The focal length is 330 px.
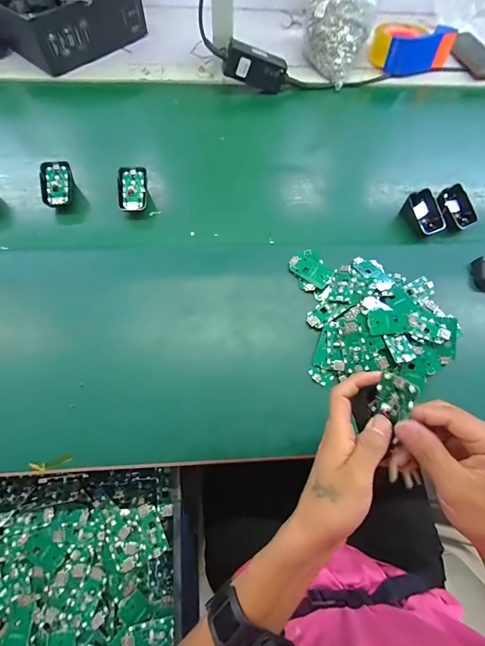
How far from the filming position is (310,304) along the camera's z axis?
46.9 centimetres

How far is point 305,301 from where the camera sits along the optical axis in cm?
47.1

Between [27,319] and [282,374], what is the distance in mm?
359

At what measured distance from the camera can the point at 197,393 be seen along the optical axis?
1.425 feet

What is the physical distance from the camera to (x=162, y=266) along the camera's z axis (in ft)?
1.62

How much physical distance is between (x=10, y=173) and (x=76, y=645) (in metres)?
0.69

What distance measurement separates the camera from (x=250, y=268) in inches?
19.39

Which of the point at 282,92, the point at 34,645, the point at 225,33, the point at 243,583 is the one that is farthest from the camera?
the point at 282,92

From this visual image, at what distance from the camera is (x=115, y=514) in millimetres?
453

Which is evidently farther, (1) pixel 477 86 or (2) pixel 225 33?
(1) pixel 477 86

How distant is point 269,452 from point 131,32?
0.87 meters

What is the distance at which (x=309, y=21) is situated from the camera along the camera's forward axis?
2.096 feet

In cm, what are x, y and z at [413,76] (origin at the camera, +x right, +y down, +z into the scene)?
(37.2, -53.5, 71.9)

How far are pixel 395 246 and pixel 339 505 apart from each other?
1.438 feet

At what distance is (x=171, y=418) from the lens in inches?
16.68

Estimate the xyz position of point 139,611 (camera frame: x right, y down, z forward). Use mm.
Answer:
(-127, 357, 410)

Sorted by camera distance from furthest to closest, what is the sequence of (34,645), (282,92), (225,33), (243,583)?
(282,92), (225,33), (34,645), (243,583)

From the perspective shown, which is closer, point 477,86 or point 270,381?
point 270,381

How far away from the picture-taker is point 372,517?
0.54 metres

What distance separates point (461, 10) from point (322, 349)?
2.942 ft

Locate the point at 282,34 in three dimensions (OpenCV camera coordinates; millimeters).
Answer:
(89, -641, 736)

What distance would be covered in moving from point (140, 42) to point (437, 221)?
71.4 centimetres

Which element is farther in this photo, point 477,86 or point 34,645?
point 477,86
